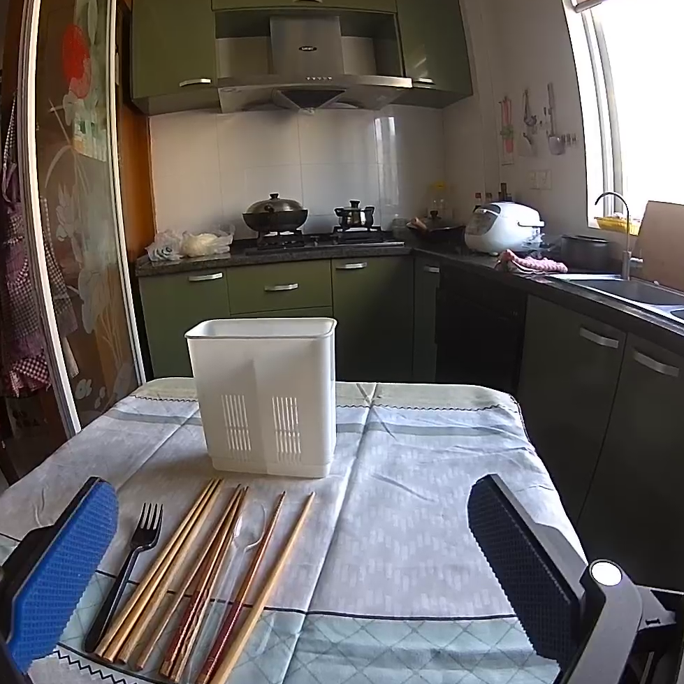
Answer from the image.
What's the white plastic utensil holder at pixel <267, 397>'s width? Use centimeters. 14.2
Give me the range from the camera to the white plastic utensil holder at pixel <267, 397>. Use centimeters. 41.8
From where this photo was taken, how far away is the black plastic fork at pixel <127, 568>? Use centimeters. 32.3
